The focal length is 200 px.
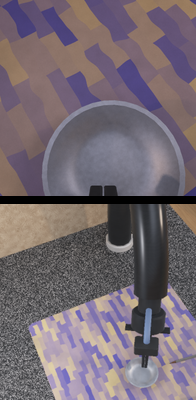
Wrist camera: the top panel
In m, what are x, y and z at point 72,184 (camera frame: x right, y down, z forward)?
(-0.016, 0.055, 0.128)

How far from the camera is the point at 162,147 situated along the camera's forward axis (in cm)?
12.5

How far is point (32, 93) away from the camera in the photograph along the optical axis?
154 millimetres

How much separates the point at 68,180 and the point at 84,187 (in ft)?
0.037

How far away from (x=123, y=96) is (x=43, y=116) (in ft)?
0.201

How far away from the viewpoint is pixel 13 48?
16.6 cm

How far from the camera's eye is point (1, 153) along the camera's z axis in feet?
0.463

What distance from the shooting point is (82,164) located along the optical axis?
133mm

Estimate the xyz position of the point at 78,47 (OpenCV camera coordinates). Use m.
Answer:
(-0.016, -0.041, 0.164)

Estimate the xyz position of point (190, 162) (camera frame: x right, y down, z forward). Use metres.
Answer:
(0.062, 0.043, 0.135)

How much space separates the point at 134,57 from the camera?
6.28 inches

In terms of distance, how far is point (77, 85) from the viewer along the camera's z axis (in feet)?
0.506

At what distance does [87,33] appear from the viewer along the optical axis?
6.60 inches

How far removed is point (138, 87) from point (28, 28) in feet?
0.345

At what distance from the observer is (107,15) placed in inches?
6.79

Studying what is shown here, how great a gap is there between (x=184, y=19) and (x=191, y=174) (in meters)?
0.121
